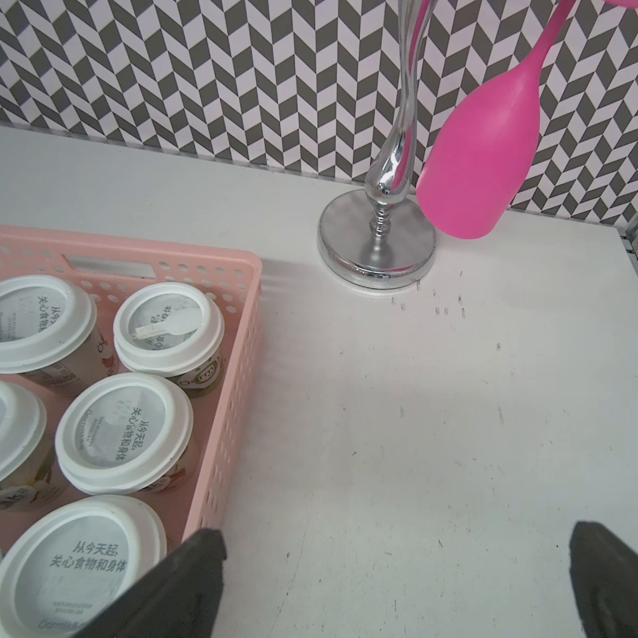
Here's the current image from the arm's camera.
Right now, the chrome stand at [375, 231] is 37.4 cm from the gripper tips.
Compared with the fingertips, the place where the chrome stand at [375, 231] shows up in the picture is higher.
